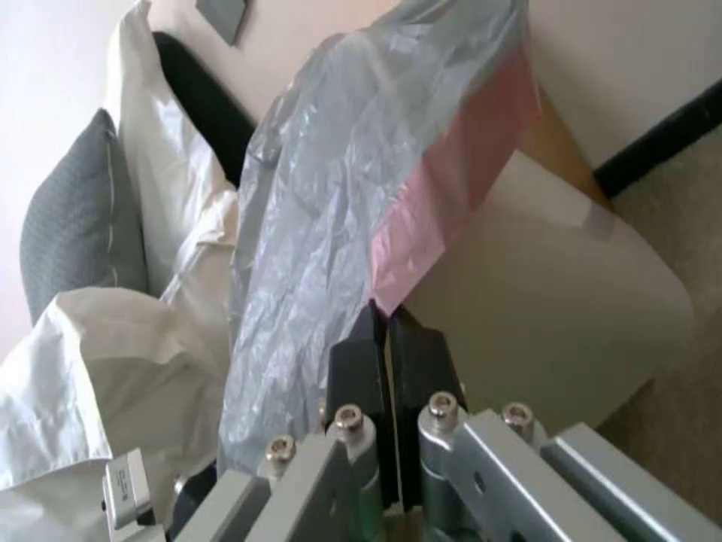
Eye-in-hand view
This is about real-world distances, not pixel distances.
The Euclidean distance from the spot at (498,123) to the spot at (59,348) measures 443 mm.
The camera depth at the spot at (138,519) is 243 mm.
The camera is separated from the spot at (208,406) by 510 mm.
Looking through the camera, the spot at (28,64) is about 963 mm away.
The spot at (498,123) is at a depth of 125 mm.
